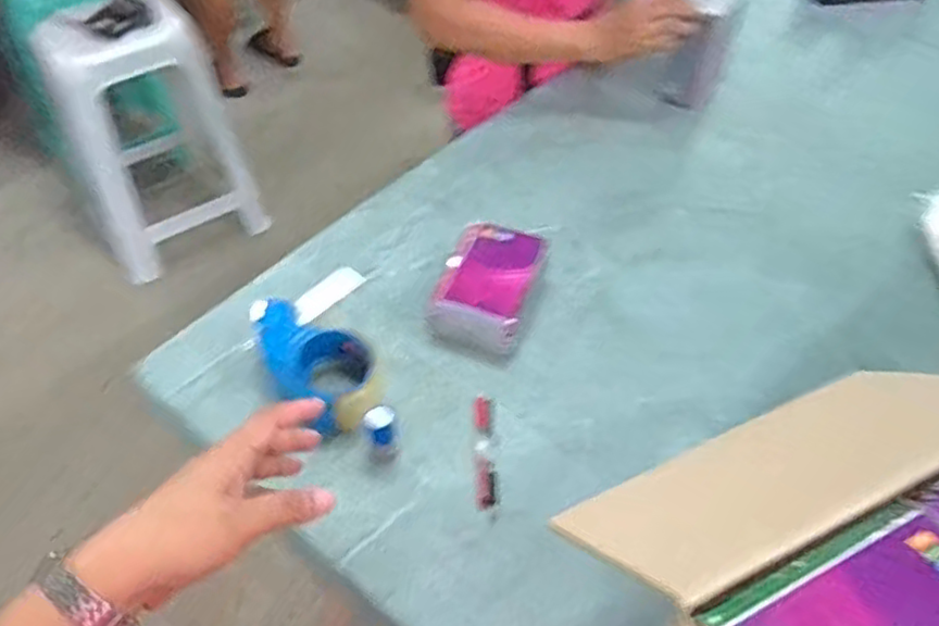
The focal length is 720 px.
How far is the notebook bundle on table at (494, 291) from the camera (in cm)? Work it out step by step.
Edges: (504, 227), (462, 347)
True size ≈ 14.2 cm
Size in the image = √((504 - 462)² + (347 - 227)²) = 127 px
Distance from the camera = focal length · true size / size in the image = 720 · 14.2 / 127 = 80.5 cm
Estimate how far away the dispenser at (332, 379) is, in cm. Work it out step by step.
Edges: (250, 310), (397, 436)
True size ≈ 19.8 cm
Size in the image = √((397 - 250)² + (436 - 310)²) = 194 px
Distance from the camera = focal length · true size / size in the image = 720 · 19.8 / 194 = 73.5 cm
